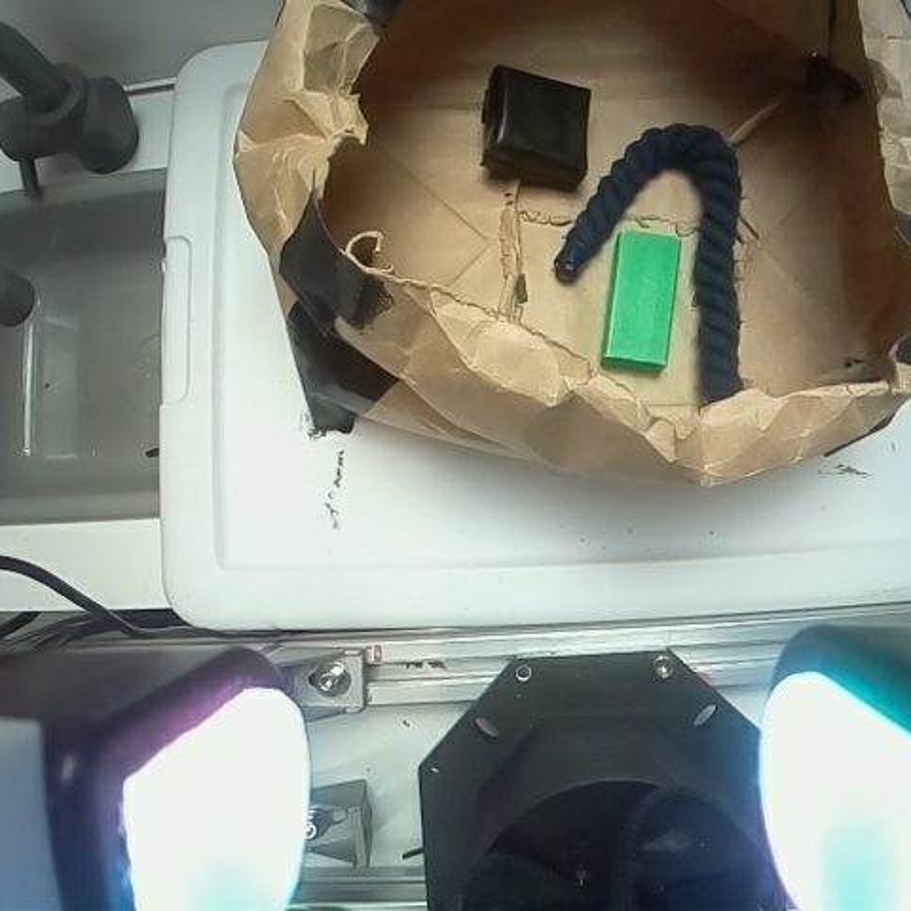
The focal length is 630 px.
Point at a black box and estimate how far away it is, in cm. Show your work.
Pixel: (539, 128)
Endpoints: (482, 116), (587, 142)
Size in pixels = √((587 − 482)² + (142 − 116)²) = 108 px
Real size ≈ 4.8 cm
Depth = focal length × real size ÷ size in pixels = 630 × 4.8 ÷ 108 = 28.0 cm
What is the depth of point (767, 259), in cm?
28.5
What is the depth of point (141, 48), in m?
0.295
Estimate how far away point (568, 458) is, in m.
0.199
